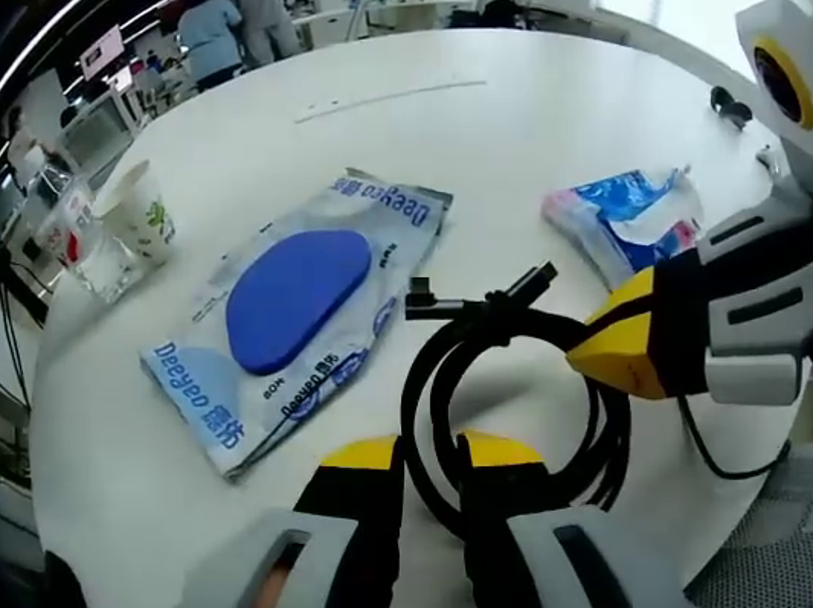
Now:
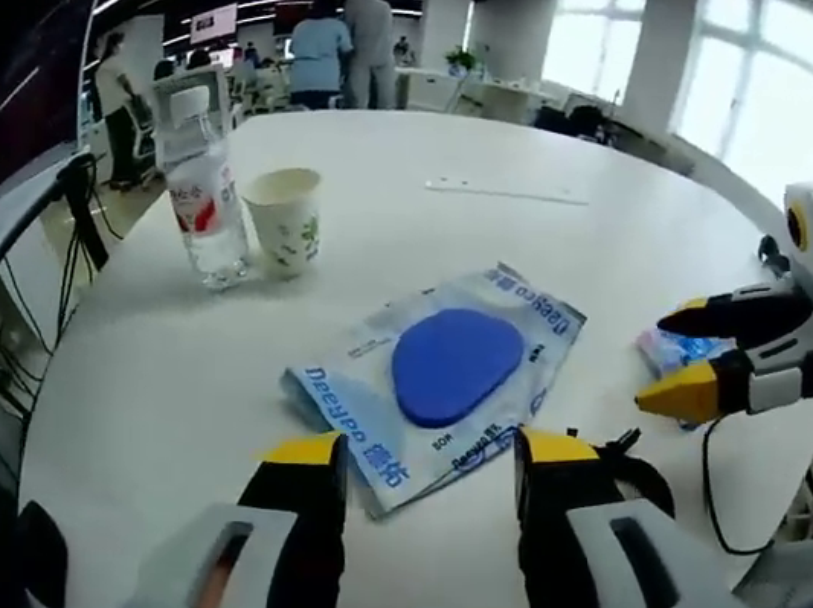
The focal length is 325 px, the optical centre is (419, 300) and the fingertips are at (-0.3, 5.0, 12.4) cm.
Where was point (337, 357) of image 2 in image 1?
[184, 326]
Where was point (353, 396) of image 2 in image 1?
[197, 362]
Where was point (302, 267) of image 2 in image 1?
[165, 251]
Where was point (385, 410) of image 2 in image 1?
[226, 368]
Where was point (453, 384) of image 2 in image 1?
[286, 319]
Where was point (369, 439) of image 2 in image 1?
[212, 402]
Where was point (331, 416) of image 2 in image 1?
[173, 387]
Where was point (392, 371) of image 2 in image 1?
[227, 324]
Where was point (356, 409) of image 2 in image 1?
[199, 374]
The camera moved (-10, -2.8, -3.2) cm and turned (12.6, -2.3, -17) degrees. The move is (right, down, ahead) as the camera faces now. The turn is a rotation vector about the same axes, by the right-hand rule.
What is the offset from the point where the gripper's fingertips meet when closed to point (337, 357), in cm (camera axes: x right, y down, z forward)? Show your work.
In image 1: (184, 326)
Lens distortion: too large to triangulate
Depth by eye ≈ 21.2 cm
Right of the camera ≈ -5.5 cm
Down from the camera ≈ 3.8 cm
Offset = (right, down, depth) − fingertips = (-5.5, 3.8, 21.2) − (-0.3, 5.0, 12.4) = (-5.2, -1.2, 8.8) cm
Would the fingertips close on that exact spot? no
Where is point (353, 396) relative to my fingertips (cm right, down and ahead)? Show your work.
In image 1: (197, 362)
Lens distortion: too large to triangulate
Depth by eye ≈ 19.5 cm
Right of the camera ≈ -4.2 cm
Down from the camera ≈ 6.1 cm
Offset = (right, down, depth) − fingertips = (-4.2, 6.1, 19.5) − (-0.3, 5.0, 12.4) = (-3.9, 1.1, 7.1) cm
Would the fingertips close on that exact spot? no
